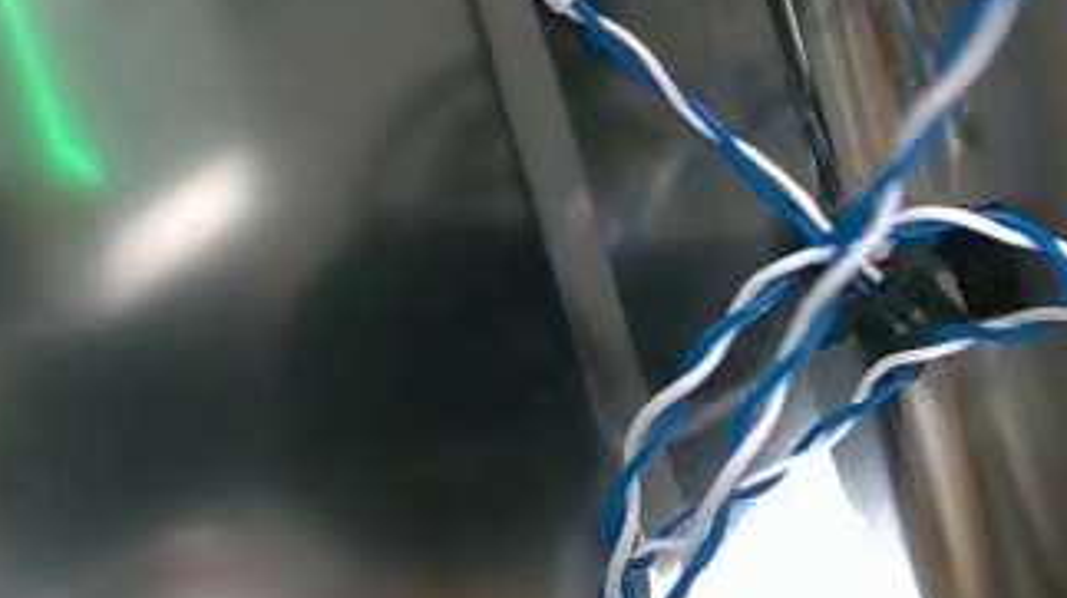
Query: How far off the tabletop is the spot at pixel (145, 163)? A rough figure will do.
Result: Approximately 0 in
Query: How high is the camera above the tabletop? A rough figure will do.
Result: Approximately 5 in
